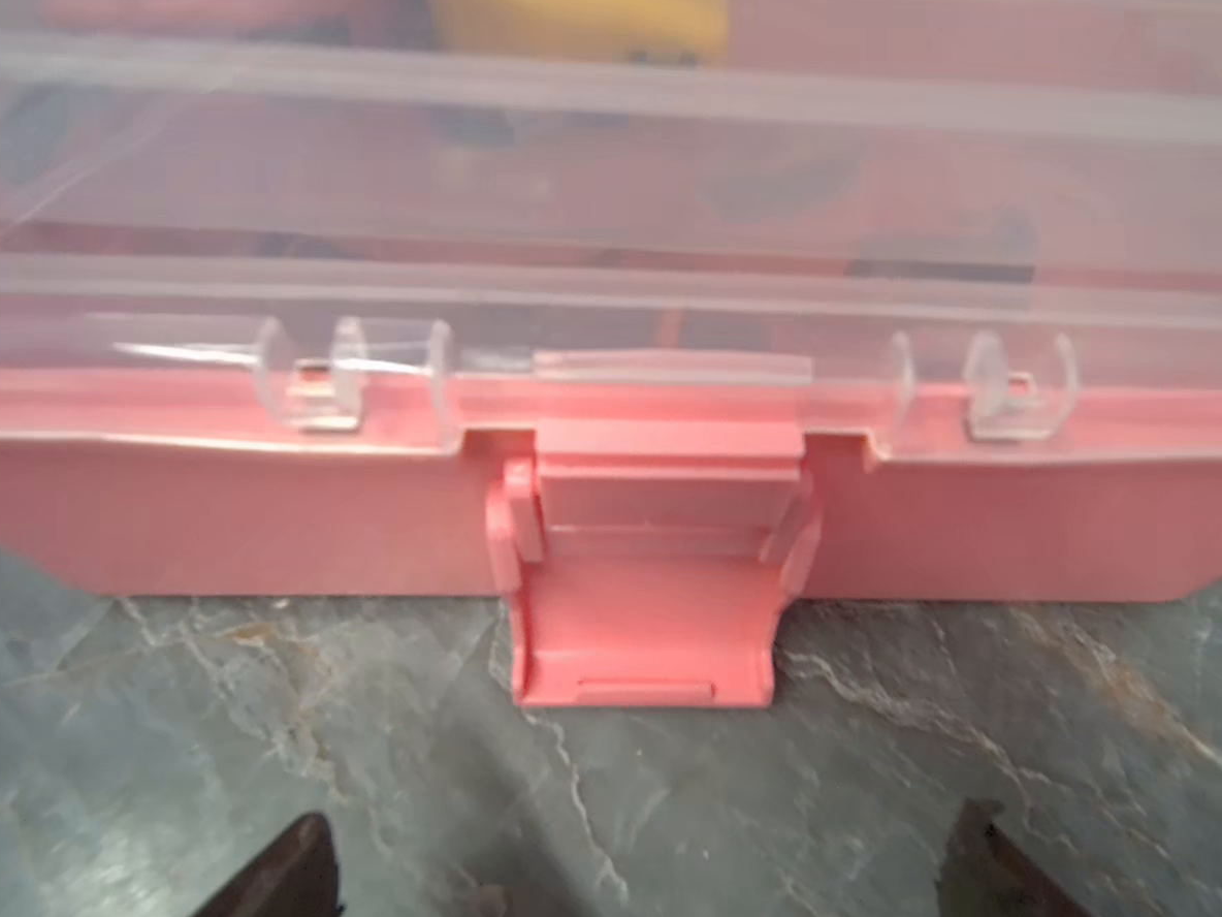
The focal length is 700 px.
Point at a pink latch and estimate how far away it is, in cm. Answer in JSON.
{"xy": [652, 527], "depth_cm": 9.1}
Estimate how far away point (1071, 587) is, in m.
0.14
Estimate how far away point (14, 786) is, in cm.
13.0
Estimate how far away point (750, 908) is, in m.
0.12
